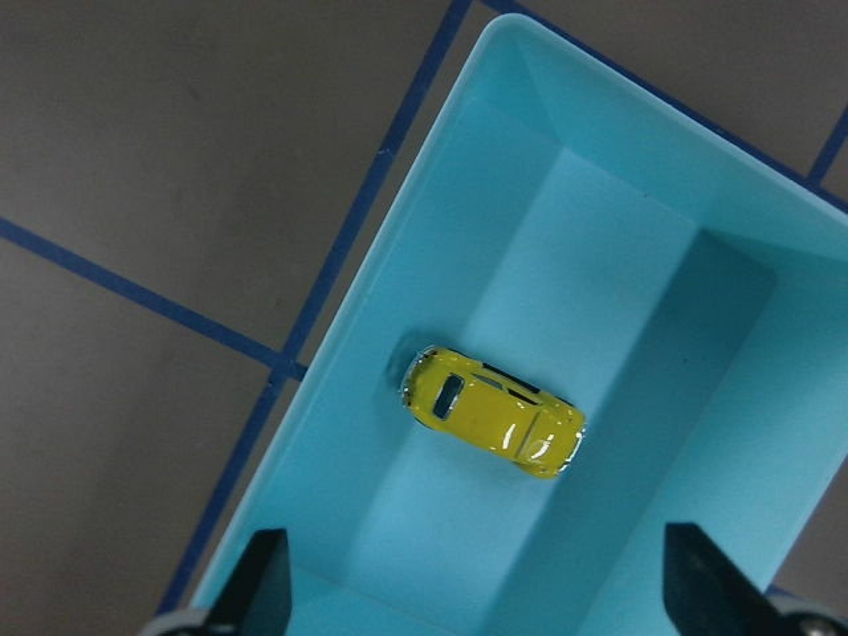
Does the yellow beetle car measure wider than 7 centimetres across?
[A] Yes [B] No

B

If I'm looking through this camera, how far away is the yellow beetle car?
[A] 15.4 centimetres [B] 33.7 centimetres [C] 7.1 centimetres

B

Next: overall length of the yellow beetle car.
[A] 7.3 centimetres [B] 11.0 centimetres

B

